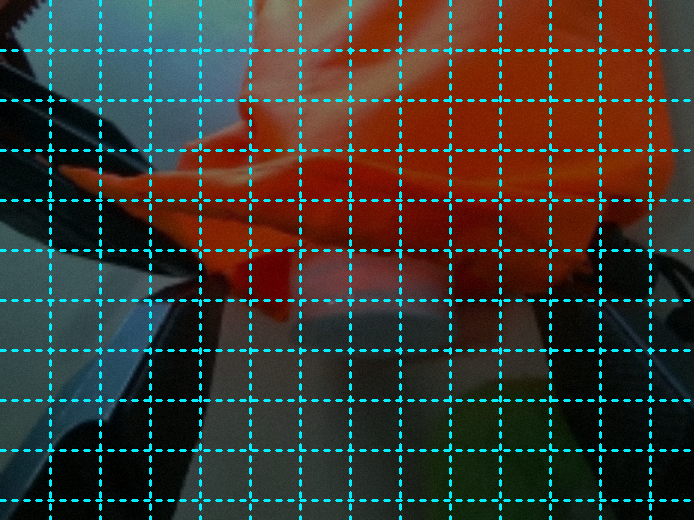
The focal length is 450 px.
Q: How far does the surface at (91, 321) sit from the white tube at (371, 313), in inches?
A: 4.8
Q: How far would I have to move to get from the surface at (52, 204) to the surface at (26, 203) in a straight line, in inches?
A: 0.3
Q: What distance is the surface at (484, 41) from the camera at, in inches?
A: 3.8
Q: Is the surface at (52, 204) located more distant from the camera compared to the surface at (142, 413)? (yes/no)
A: yes
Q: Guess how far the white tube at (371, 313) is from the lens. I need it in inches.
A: 3.2
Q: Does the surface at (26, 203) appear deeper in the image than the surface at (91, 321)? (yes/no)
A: no
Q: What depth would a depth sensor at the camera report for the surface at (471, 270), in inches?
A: 3.3
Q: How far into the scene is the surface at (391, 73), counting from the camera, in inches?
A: 3.9
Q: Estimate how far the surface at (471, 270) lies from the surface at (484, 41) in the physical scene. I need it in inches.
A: 2.0
